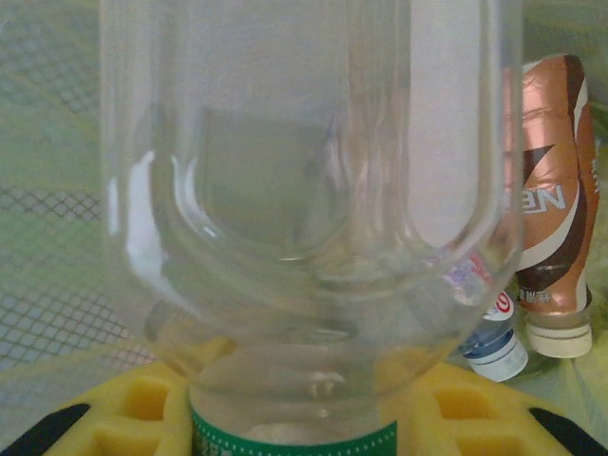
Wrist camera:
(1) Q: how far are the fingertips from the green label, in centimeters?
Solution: about 3.9 cm
